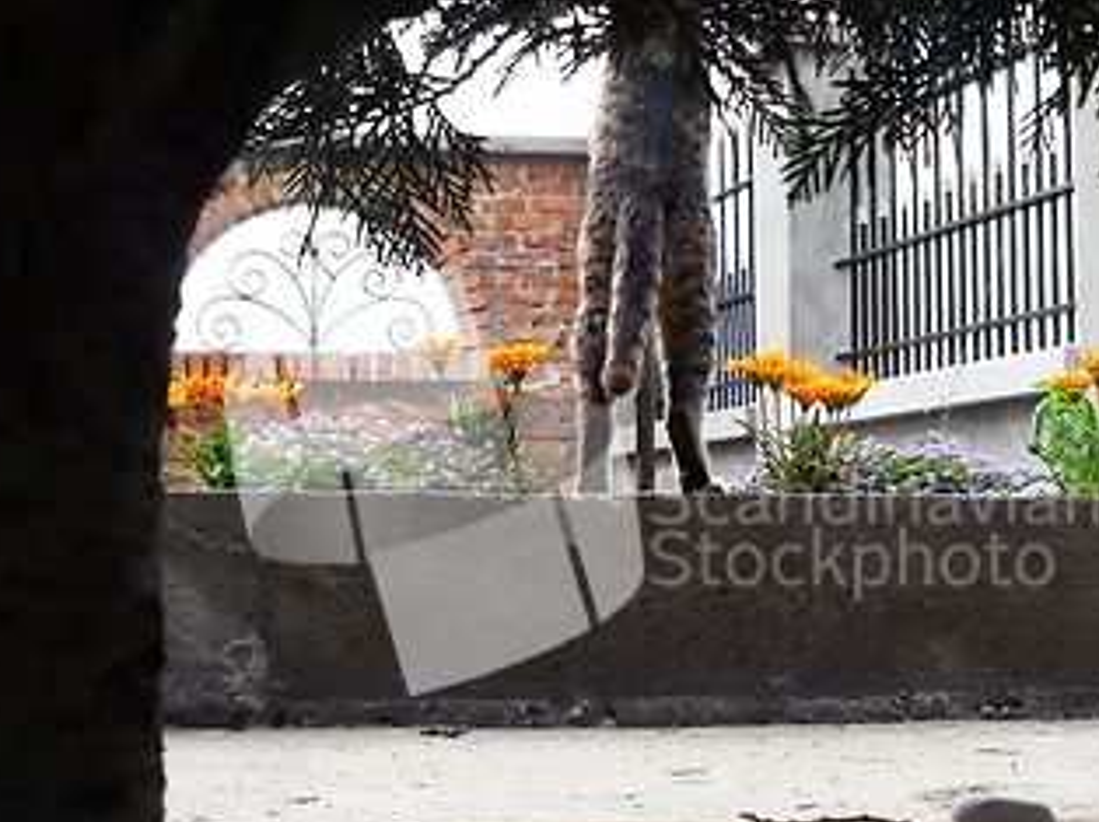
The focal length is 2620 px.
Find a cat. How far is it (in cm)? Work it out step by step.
Location: (649, 257)
Edges: (607, 491), (652, 40)
Size in pixels = sqrt((652 - 607)**2 + (491 - 40)**2) = 453 px
True size ~ 35.4 cm
Distance = focal length * true size / size in pixels = 2620 * 35.4 / 453 = 204.7 cm
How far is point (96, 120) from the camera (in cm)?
94.9
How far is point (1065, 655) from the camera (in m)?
1.949
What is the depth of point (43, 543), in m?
0.956
